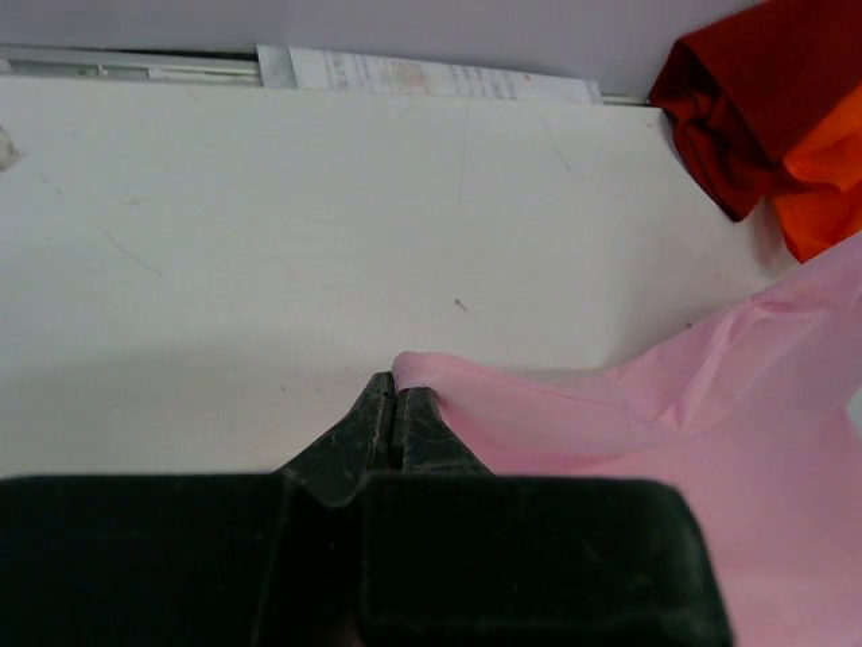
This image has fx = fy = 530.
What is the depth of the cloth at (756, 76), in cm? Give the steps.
Actual span ≈ 13.3 cm
Endpoints: (702, 30), (815, 126)
Span in pixels = √((815 − 702)² + (126 − 30)²) = 148 px
Depth = focal length × actual span ÷ span in pixels = 530 × 13.3 ÷ 148 = 47.6 cm
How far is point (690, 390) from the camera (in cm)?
34.7
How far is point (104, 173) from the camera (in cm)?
28.6
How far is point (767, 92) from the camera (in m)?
0.480
